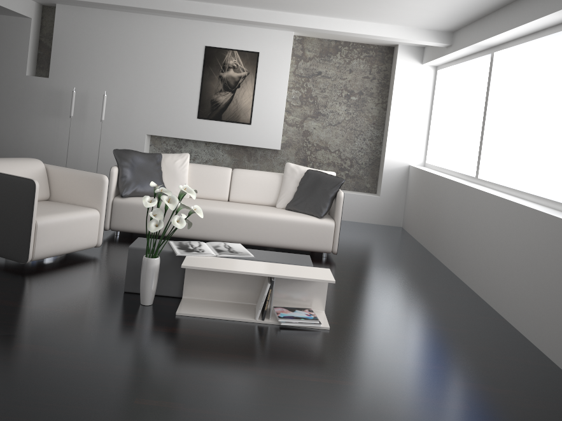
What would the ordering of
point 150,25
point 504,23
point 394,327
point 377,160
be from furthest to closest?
point 377,160 → point 150,25 → point 504,23 → point 394,327

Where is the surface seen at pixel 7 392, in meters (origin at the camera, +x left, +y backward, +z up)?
(1.16, -2.50, -0.76)

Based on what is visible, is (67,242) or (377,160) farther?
(377,160)

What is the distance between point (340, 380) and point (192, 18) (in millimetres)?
5669

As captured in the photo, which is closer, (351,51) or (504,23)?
(504,23)

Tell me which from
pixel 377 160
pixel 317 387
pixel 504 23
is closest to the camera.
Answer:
pixel 317 387

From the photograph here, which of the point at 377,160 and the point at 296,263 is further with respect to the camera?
the point at 377,160

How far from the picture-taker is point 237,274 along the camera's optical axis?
387 cm

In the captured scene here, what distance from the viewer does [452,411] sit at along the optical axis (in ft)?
9.18

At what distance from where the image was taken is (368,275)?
5.10m

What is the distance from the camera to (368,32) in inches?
242

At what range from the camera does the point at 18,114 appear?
7609 mm

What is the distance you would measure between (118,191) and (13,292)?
198cm

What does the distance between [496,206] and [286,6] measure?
117 inches

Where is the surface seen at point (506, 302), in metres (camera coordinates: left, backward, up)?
(-1.69, -4.30, -0.68)

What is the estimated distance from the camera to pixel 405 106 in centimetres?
758

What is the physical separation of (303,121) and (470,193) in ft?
10.5

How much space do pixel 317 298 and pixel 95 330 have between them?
146 centimetres

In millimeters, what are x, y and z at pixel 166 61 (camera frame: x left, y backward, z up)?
(1569, -7490, 2033)

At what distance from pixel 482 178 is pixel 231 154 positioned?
362cm

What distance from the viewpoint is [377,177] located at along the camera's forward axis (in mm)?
8024

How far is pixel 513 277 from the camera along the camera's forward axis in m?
4.21

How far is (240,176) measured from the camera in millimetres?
5951
